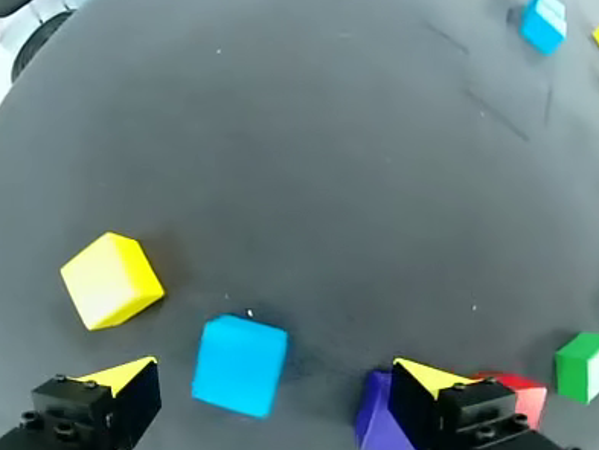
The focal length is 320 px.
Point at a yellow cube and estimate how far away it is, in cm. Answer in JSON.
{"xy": [112, 281], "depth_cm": 11.3}
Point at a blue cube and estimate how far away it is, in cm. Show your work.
Location: (240, 353)
Edge pixels: (198, 354), (278, 375)
Size in the image = sqrt((278 - 198)**2 + (375 - 354)**2) = 83 px
True size ~ 2.9 cm
Depth = focal length * true size / size in the image = 320 * 2.9 / 83 = 11.2 cm
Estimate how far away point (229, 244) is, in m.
0.14
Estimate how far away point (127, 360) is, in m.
0.14
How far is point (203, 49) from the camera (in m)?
0.16
